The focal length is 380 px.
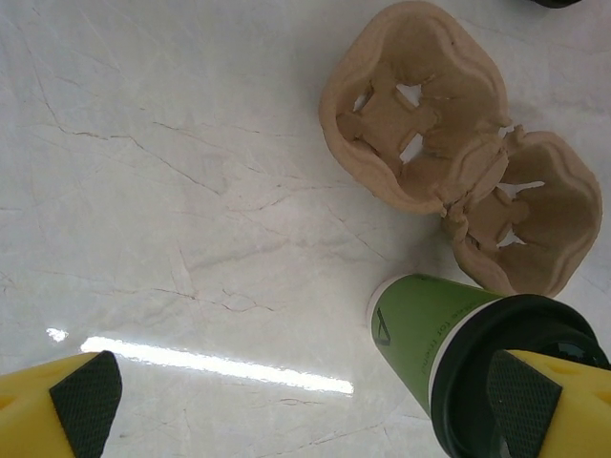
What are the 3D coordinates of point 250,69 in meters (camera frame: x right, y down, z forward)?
(-0.030, -0.097, 0.226)

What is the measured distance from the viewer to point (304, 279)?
0.823 feet

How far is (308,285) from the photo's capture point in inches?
9.93

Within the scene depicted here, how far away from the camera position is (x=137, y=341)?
229 millimetres

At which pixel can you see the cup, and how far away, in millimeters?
(412, 329), 201 millimeters

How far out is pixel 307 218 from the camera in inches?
9.71

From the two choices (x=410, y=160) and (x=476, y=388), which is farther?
(x=410, y=160)

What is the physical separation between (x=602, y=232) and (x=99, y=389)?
14.85 inches

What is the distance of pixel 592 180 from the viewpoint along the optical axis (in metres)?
0.25

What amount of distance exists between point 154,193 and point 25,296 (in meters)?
0.09

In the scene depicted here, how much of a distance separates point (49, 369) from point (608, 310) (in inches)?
16.03

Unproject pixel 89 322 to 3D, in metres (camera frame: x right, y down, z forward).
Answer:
(-0.125, 0.055, 0.221)

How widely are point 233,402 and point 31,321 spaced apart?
0.13m

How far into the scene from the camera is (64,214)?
211mm

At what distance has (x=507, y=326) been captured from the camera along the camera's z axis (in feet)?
0.53

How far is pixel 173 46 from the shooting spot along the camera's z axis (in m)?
0.21

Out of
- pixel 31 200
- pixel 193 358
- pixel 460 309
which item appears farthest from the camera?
pixel 193 358

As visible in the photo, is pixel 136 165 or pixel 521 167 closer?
pixel 136 165
